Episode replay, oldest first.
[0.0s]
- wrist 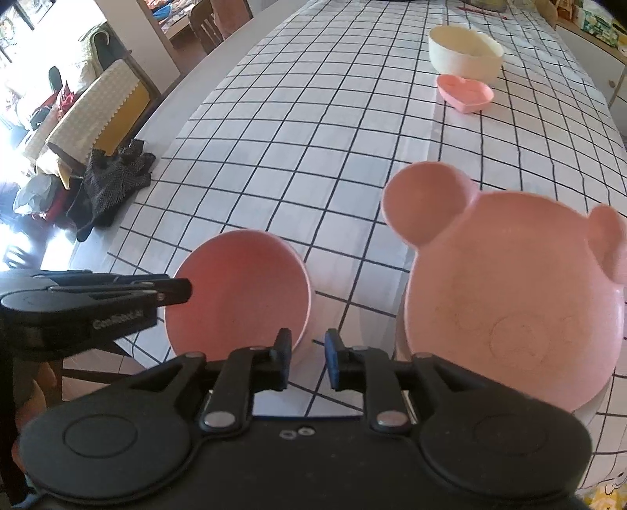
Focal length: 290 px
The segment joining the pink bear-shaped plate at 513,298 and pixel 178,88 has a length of 61 centimetres.
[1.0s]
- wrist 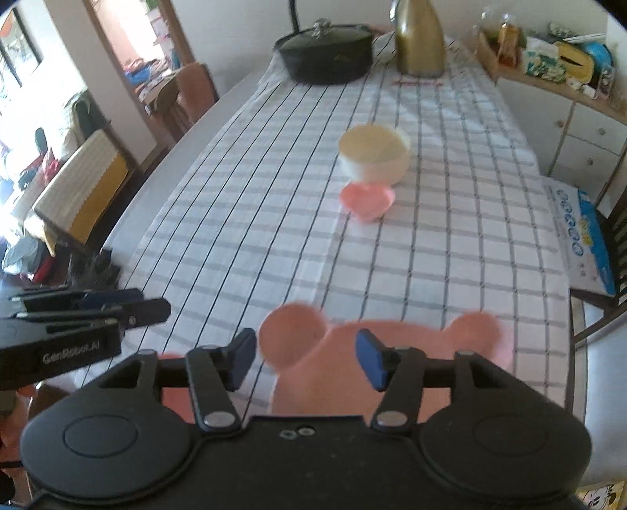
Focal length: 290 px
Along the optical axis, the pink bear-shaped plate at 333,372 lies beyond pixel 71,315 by 16 centimetres.
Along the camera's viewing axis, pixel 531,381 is 24 centimetres out.
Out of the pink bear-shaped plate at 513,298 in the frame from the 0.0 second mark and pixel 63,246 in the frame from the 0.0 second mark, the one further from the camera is pixel 63,246 in the frame from the 0.0 second mark.
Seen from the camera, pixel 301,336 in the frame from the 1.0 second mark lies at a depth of 27 centimetres.
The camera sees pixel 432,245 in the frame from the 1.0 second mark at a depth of 35 centimetres.
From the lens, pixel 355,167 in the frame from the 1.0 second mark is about 39 centimetres away.
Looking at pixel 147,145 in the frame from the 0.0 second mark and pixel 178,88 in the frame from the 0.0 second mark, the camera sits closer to pixel 147,145 in the frame from the 0.0 second mark.
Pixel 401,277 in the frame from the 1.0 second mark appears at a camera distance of 34 centimetres.
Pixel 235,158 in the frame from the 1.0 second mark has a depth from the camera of 54 centimetres.
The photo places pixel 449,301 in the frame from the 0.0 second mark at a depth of 19 centimetres.
